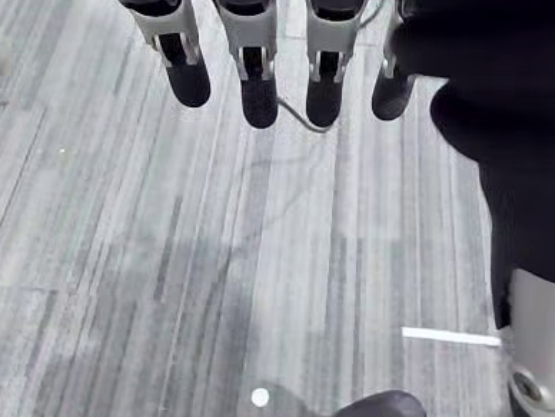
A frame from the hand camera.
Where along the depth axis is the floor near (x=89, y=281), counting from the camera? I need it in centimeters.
67.3 cm.

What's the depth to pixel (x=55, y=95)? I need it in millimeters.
782 mm.

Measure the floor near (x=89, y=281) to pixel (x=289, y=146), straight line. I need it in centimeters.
35.0 cm.

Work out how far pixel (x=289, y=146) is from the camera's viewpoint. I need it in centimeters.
71.2 cm.

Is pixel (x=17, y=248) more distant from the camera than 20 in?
Yes.

